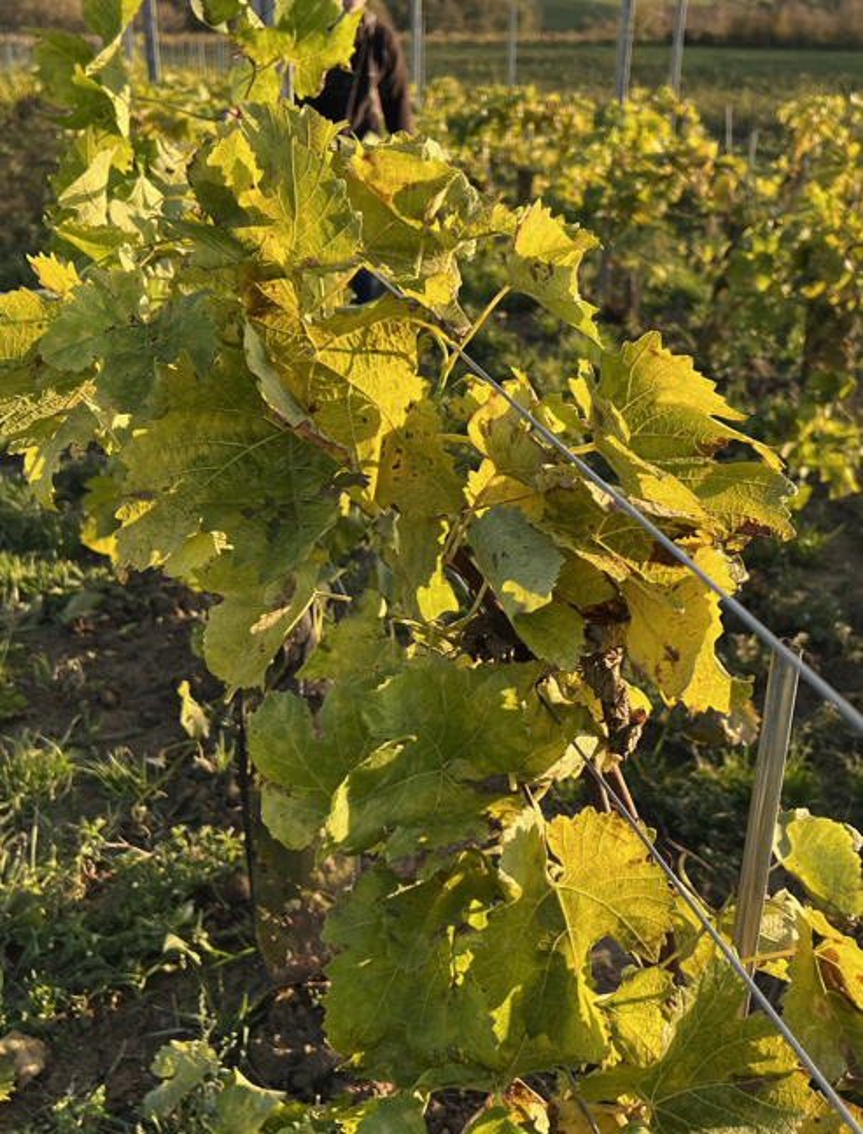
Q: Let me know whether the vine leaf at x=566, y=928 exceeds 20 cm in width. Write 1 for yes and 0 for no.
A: 0
